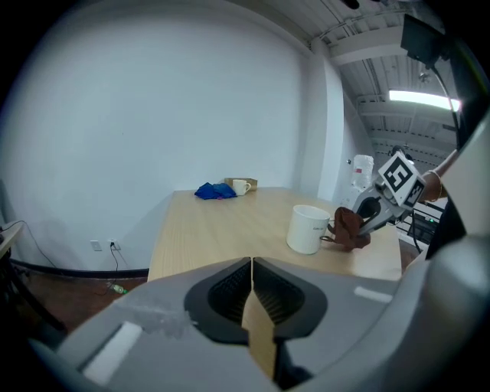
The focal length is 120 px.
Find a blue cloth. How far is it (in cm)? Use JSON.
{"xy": [218, 191], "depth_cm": 62.0}
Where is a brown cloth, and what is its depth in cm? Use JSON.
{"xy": [347, 223], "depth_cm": 21.6}
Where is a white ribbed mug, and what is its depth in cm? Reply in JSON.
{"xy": [308, 223], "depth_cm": 21.0}
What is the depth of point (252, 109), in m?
0.81
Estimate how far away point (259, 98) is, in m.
0.80
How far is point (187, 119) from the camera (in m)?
0.62
